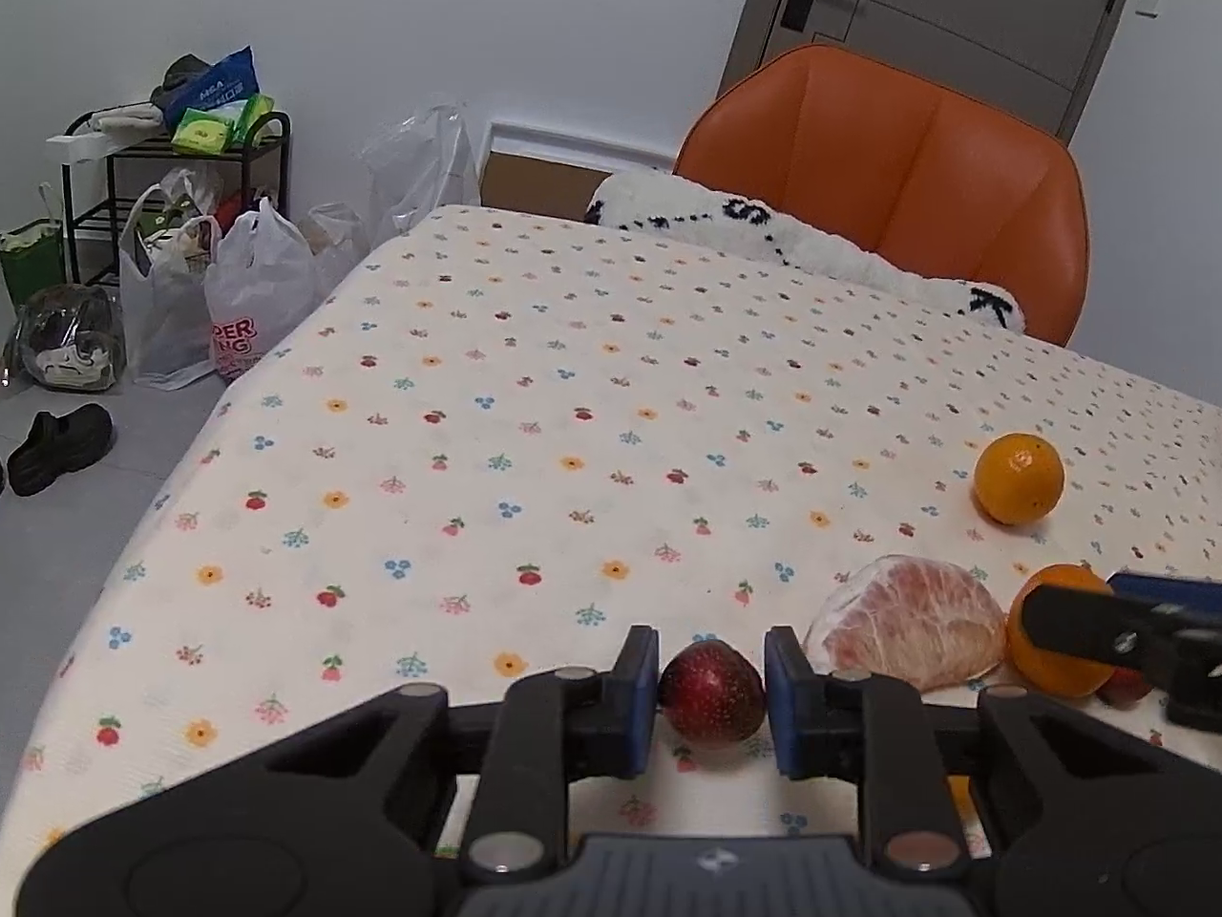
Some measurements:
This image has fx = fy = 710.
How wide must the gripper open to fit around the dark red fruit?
Approx. 23 mm
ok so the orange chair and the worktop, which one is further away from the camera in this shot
The orange chair
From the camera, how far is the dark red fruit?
Approx. 145 mm
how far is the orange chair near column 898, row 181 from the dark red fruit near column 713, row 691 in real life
Approx. 766 mm
